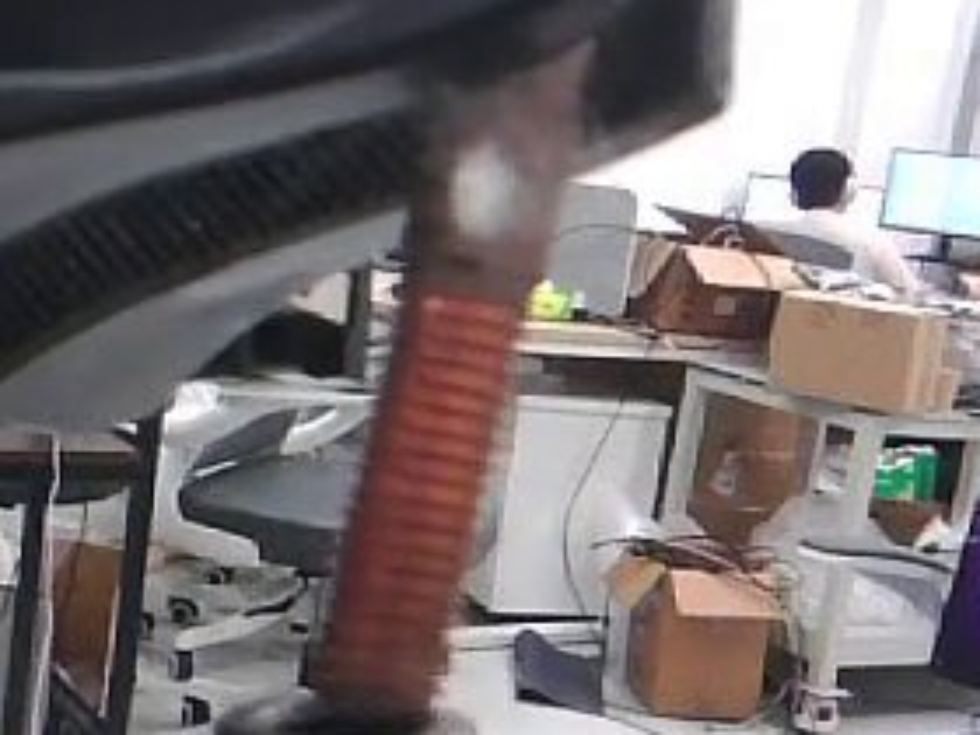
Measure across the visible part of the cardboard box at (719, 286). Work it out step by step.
Actual size ≈ 19.0 cm
Edge pixels: (719, 250), (719, 337)
Size in the image = 337 − 250 = 87 px
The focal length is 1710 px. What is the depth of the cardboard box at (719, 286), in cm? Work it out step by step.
Distance from the camera = focal length × actual size ÷ size in the image = 1710 × 19.0 ÷ 87 = 373.4 cm
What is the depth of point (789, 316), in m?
3.431
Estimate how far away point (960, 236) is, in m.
5.419
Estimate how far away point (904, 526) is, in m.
3.682
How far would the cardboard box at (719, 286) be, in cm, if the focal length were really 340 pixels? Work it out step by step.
Distance from the camera = focal length × actual size ÷ size in the image = 340 × 19.0 ÷ 87 = 74.3 cm
